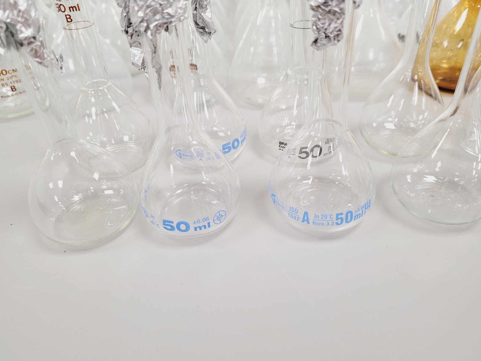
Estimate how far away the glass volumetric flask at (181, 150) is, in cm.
14.4
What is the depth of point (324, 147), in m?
0.115
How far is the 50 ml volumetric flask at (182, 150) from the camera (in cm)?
14.4
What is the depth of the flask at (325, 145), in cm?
13.9
